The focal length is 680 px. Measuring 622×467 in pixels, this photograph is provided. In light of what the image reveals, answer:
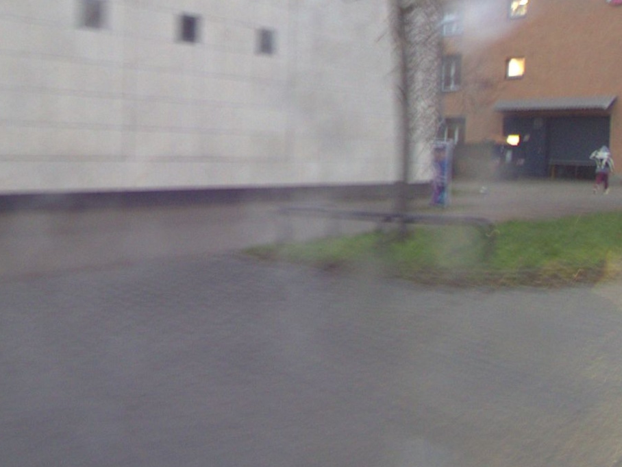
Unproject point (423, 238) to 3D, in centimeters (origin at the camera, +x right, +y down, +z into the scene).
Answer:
(139, 5, 926)

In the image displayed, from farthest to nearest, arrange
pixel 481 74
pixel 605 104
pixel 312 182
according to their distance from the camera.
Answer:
1. pixel 481 74
2. pixel 605 104
3. pixel 312 182

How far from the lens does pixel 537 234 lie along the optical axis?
10.7 m

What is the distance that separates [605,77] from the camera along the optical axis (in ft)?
119

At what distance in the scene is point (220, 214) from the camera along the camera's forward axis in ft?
40.3

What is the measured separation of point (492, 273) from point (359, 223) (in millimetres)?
4177

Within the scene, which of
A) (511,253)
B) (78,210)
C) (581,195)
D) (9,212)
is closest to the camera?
(511,253)

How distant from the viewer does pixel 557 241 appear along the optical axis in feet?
33.8

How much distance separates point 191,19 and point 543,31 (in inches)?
1123

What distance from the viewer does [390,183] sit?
2002 centimetres

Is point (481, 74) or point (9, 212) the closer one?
point (9, 212)

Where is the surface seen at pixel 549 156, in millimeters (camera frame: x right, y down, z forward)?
(12053, -3994, 38331)

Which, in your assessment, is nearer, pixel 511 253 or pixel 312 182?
pixel 511 253

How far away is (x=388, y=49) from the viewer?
1937 cm

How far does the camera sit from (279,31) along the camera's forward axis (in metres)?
16.1

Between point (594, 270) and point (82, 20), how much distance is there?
914 centimetres

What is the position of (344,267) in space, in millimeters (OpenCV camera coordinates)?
(345, 360, 7954)

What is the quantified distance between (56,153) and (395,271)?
7175 mm

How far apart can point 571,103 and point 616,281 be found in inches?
1167

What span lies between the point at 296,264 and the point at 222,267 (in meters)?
0.93

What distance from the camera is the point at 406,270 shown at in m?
7.96

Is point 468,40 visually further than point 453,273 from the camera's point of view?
Yes

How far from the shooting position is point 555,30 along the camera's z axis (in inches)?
1473
